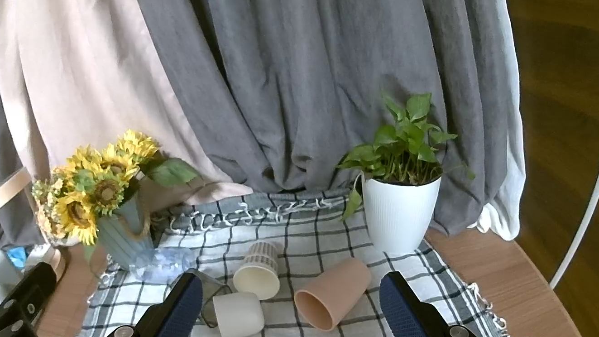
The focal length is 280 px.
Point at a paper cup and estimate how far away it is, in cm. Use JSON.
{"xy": [257, 276], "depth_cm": 42.3}
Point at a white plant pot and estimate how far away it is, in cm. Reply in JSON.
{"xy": [398, 212], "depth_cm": 42.6}
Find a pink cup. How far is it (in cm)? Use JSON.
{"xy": [325, 300], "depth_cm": 34.3}
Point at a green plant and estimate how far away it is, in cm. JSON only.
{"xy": [400, 153], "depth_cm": 42.3}
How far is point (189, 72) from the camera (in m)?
0.457
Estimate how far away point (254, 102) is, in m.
0.510
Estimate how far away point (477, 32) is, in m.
0.316
